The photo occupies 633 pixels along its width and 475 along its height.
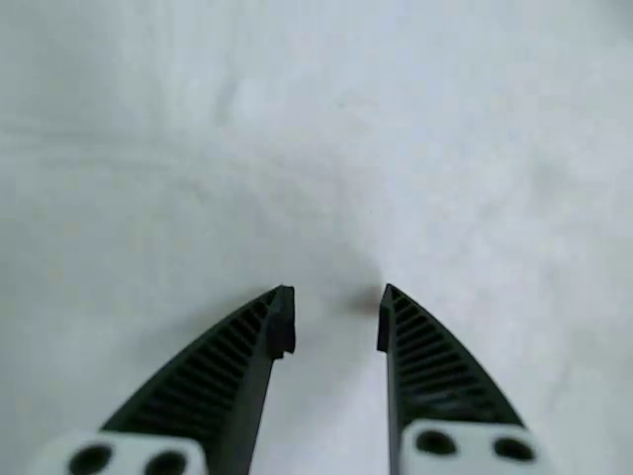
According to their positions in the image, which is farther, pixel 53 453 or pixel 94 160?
pixel 94 160

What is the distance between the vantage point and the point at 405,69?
121 millimetres

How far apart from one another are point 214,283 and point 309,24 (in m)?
0.075

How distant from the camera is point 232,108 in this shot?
122mm

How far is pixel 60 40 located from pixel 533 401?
0.166 metres

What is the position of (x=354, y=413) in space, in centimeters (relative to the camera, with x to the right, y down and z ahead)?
(1.1, 5.2, 13.1)

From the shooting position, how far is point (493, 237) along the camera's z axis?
0.125 m

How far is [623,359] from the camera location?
128mm

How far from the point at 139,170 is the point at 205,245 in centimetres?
2.7

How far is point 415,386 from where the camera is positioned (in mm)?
89

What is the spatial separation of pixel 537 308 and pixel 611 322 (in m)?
0.022

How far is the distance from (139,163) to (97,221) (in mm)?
20

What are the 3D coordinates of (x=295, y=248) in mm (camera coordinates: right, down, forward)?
(-6, 4, 126)

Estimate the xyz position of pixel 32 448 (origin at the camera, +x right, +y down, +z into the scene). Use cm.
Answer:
(-8.5, 6.4, 13.3)

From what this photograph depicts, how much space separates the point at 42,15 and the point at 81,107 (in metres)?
0.026

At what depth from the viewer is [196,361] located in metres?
0.097

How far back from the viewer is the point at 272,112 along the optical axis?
0.401 feet

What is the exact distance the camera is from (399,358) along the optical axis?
0.315ft

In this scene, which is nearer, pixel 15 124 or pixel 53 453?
pixel 53 453

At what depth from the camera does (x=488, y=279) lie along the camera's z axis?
12.6 centimetres

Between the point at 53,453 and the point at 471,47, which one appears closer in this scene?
the point at 53,453
